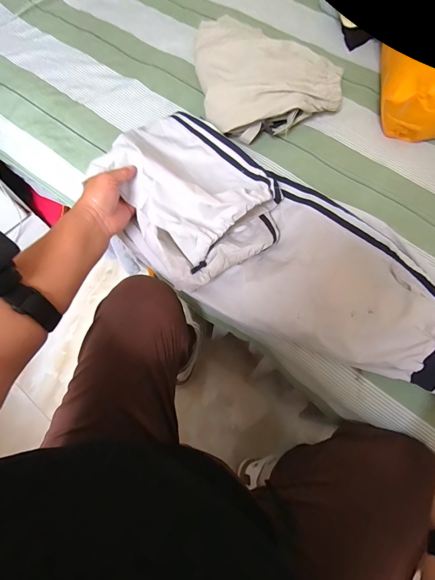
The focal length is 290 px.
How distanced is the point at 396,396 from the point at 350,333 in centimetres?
11.1

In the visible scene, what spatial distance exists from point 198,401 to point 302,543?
46.3 cm

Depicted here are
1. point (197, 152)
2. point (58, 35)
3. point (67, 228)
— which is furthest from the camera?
point (58, 35)

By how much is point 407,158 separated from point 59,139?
2.155ft

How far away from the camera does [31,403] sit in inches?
31.68

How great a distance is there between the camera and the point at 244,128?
1.647 feet

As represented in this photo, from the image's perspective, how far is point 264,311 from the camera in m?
0.412

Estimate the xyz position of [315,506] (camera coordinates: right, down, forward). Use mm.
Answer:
(127, 281, 375)

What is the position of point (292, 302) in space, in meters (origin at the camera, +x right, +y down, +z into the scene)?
(0.104, 0.017, 0.400)

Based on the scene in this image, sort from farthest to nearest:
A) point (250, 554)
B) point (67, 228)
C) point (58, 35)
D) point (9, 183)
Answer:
point (9, 183), point (58, 35), point (250, 554), point (67, 228)

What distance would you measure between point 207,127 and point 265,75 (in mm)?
123

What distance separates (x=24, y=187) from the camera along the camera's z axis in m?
0.837

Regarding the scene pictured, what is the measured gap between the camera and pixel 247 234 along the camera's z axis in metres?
0.435

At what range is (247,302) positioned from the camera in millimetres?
419

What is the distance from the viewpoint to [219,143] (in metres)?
0.486

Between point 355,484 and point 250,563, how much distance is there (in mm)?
171

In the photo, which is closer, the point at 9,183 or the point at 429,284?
the point at 429,284

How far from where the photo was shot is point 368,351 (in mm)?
372

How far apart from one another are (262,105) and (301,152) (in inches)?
4.32

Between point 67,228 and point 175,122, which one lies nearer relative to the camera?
point 67,228

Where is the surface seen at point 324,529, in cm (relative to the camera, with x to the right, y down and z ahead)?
(13.1, 29.2, 35.2)

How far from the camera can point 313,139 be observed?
0.539 metres

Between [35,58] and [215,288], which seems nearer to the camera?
[215,288]
